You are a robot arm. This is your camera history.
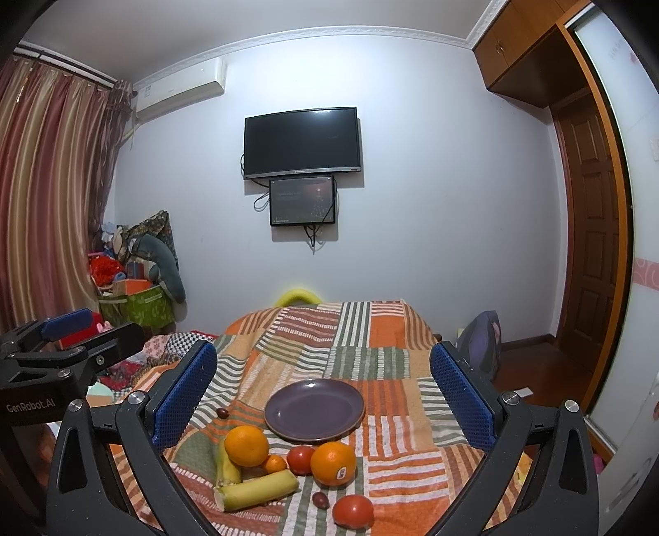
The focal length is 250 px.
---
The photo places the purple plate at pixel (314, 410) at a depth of 0.44 m.
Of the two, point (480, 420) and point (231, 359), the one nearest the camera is point (480, 420).
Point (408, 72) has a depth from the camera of 1.30 m.
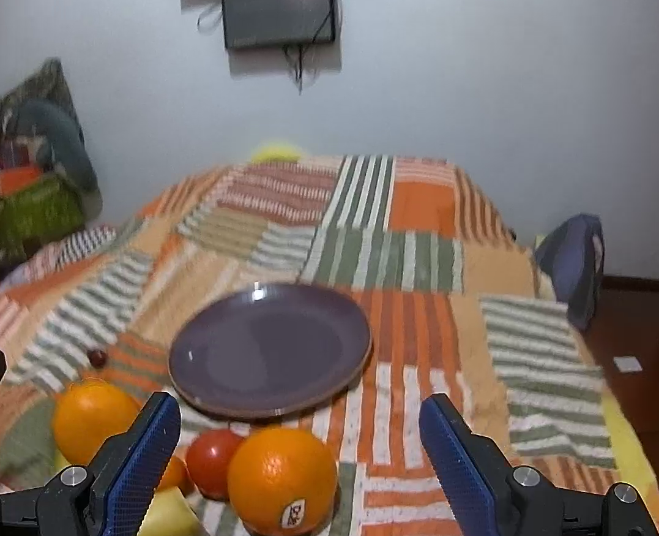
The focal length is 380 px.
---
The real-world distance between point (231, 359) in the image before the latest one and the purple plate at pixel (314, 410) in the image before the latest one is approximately 0.30 m.
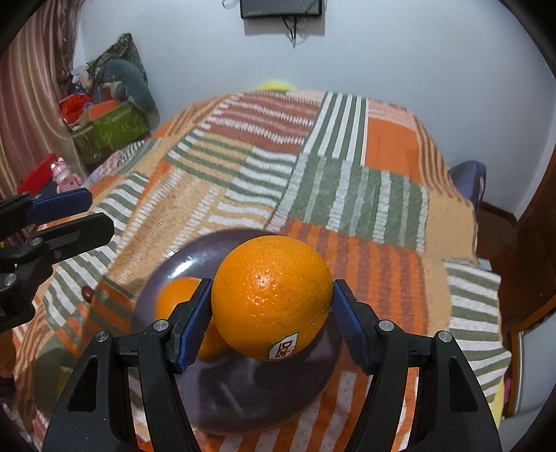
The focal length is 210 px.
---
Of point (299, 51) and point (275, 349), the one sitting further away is point (299, 51).
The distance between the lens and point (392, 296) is 0.18 m.
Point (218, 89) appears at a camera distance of 1.06 m.
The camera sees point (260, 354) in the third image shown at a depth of 0.09 m.
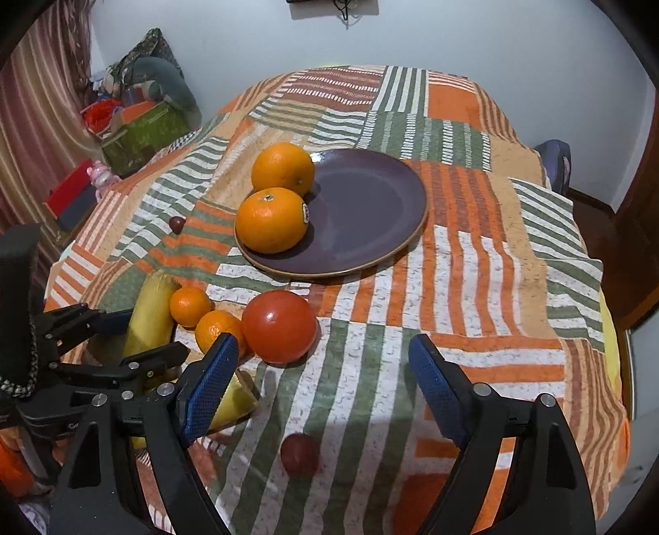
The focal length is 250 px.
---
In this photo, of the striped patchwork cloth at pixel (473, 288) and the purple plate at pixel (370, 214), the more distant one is the purple plate.
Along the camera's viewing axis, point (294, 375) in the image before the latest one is 0.13 m out.
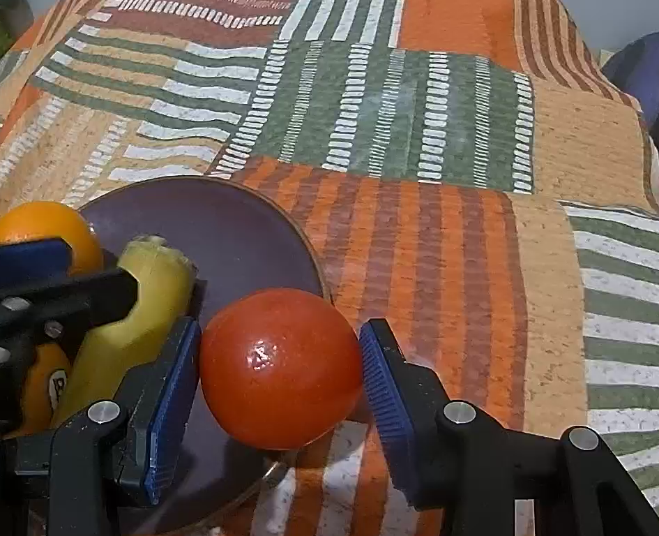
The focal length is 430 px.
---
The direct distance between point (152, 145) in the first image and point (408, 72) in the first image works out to 2.03 m.
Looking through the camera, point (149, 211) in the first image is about 1.63 m away.
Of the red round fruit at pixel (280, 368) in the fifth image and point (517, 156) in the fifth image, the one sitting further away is point (517, 156) in the fifth image.
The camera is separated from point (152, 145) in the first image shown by 1.54 m.
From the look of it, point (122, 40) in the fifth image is 0.32 m from the camera.
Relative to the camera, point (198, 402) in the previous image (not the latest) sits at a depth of 0.07 m.
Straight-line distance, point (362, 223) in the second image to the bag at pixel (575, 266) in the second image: 1.07 m.
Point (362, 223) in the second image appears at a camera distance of 0.59 m.
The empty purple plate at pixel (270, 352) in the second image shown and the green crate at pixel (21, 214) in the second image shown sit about 1.44 m from each other.
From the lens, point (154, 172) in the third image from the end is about 0.28 m away.
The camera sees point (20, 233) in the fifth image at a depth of 0.16 m.
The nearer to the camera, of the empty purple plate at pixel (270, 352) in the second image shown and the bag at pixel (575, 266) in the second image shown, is the empty purple plate.
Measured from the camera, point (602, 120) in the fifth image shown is 0.29 m away.
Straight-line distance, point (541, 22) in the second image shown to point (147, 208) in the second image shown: 1.48 m.
